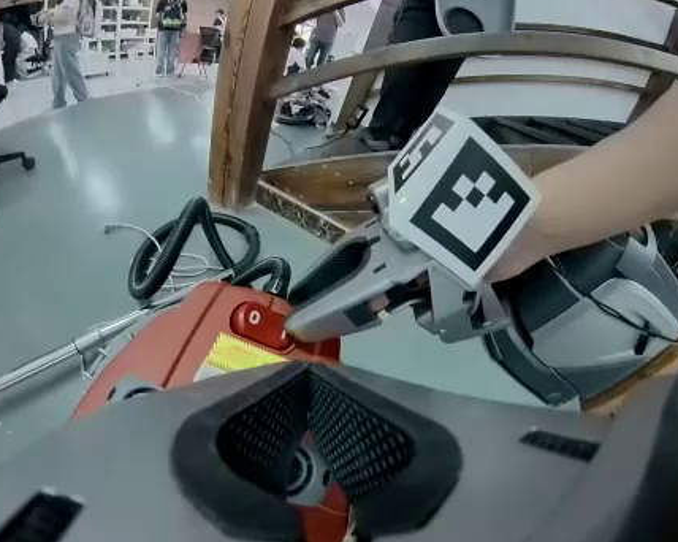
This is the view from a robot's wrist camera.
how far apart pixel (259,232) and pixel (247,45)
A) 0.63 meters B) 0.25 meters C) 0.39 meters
A
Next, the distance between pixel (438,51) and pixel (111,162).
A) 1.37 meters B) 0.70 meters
A
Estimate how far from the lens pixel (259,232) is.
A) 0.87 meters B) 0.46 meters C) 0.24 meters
A
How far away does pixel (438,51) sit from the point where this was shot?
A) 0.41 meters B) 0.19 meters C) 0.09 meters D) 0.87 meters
A
